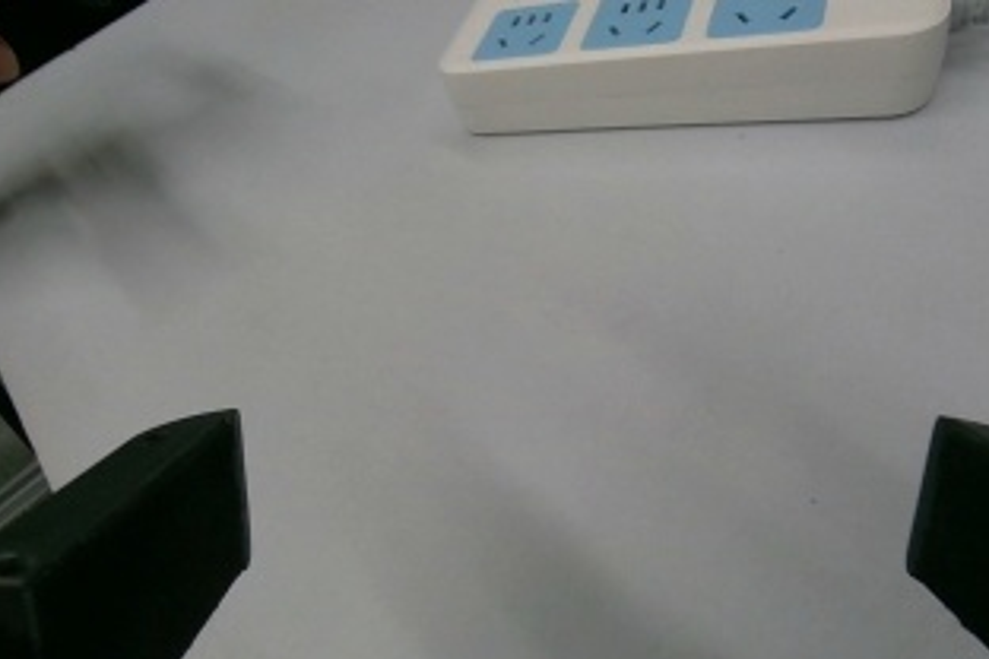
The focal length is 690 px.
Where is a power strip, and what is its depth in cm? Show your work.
Location: (698, 55)
Endpoints: (442, 68), (939, 68)
Apparent span = 939 - 442 = 497 px
Real span ≈ 16.2 cm
Depth = focal length * real span / apparent span = 690 * 16.2 / 497 = 22.5 cm
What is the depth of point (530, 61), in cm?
23.9
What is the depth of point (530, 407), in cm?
19.4
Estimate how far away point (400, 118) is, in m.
0.30
